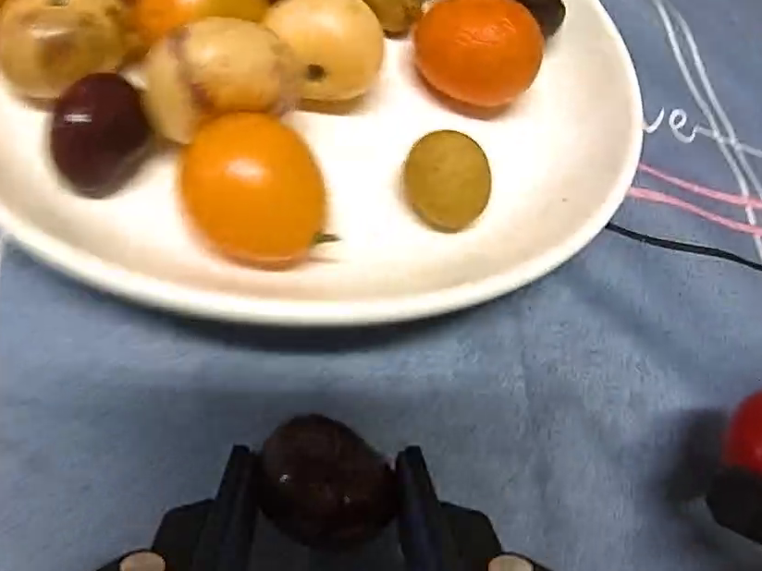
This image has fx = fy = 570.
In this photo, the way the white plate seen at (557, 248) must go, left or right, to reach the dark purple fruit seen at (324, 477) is left.
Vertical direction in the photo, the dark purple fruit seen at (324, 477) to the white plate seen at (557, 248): up.
